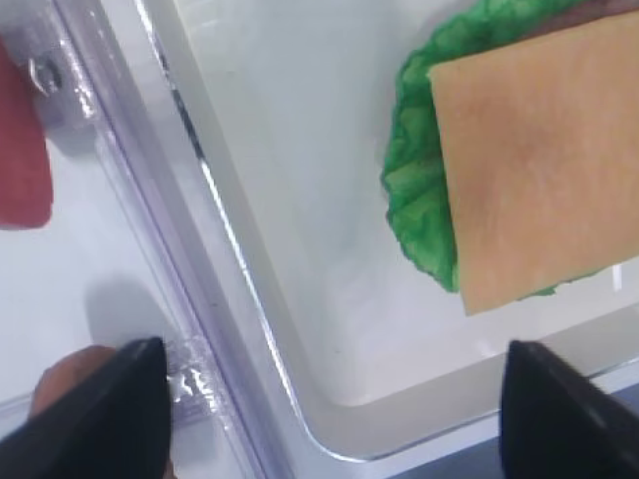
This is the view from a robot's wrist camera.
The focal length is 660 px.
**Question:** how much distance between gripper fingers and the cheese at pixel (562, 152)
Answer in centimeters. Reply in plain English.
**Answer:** Approximately 12.5 cm.

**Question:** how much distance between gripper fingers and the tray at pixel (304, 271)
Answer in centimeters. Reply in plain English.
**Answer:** Approximately 14.7 cm.

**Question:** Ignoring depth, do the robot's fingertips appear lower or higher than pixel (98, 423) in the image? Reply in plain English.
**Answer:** In the image, the robot's fingertips appear higher than pixel (98, 423).

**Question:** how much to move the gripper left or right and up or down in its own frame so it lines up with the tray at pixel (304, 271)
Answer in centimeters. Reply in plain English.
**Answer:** Go 1.1 cm left and 4.9 cm down.

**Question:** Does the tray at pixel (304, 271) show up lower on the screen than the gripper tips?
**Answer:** No.

